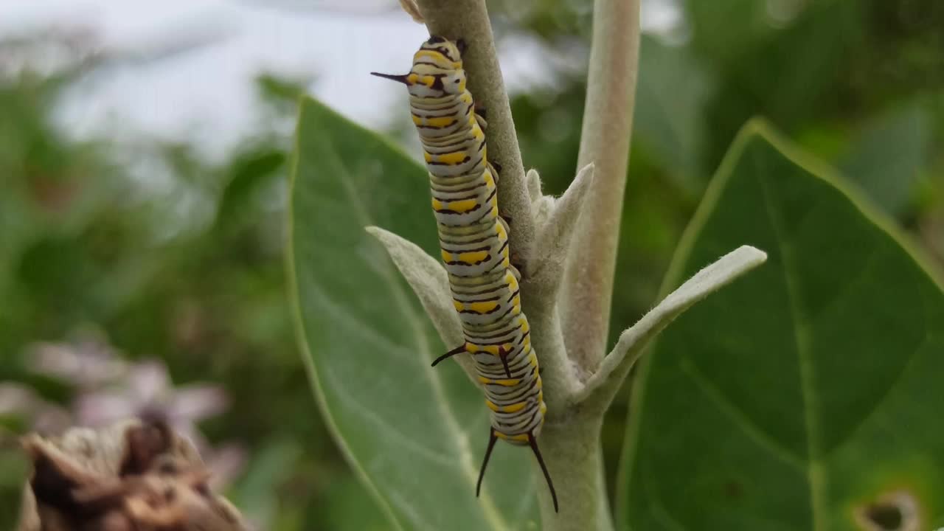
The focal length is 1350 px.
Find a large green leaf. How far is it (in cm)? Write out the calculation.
Location: (387, 338)
Opposite edges: (304, 103), (455, 526)
Size in the image = √((455 - 304)² + (526 - 103)²) = 449 px
Physical size ≈ 5.0 cm
Distance from the camera = focal length · physical size / size in the image = 1350 · 5.0 / 449 = 15.0 cm
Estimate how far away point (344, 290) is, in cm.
15.1
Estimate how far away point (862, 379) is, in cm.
13.2
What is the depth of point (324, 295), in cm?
14.8
